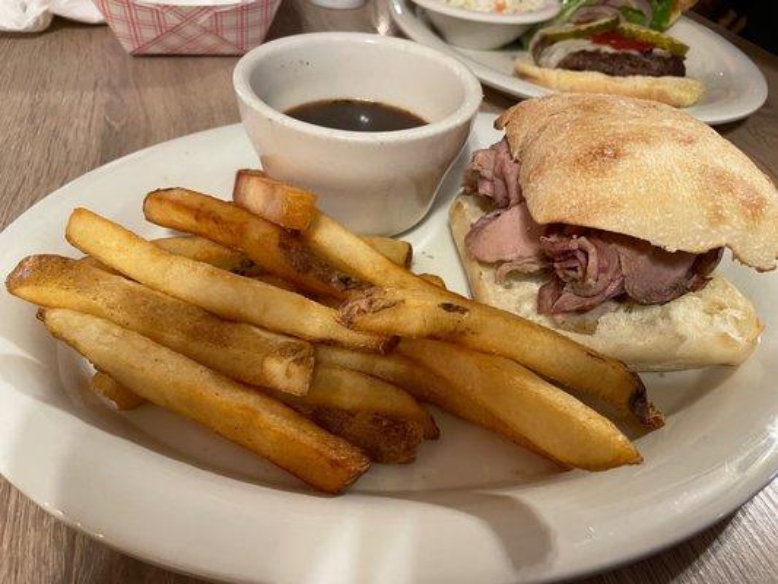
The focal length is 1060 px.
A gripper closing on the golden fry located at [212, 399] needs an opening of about 15 millimetres.
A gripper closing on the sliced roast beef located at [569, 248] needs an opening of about 99 millimetres.
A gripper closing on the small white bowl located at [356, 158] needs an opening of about 96 millimetres.
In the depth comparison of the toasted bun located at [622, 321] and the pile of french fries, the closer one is the pile of french fries.
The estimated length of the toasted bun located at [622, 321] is 112 millimetres.
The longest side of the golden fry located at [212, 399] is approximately 107 millimetres.
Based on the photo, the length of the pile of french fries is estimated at 209 millimetres.
